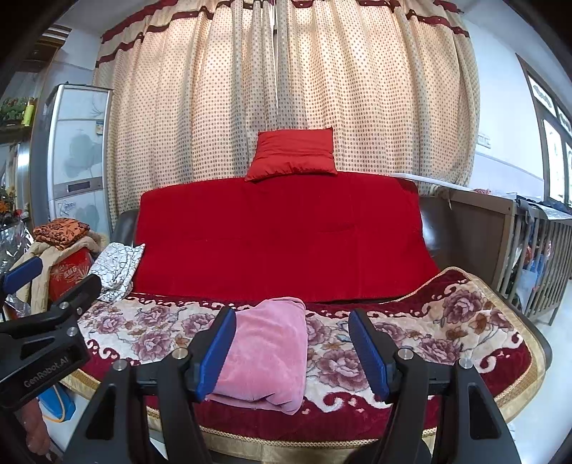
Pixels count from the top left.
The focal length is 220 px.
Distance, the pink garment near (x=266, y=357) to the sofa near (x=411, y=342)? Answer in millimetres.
395
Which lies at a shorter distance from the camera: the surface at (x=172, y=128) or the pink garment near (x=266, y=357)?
pink garment near (x=266, y=357)
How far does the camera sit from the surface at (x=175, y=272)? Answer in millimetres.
856
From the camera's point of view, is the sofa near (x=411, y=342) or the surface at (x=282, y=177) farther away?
surface at (x=282, y=177)
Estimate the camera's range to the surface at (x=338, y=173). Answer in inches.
35.6
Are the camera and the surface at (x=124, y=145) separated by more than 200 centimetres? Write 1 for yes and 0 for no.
0
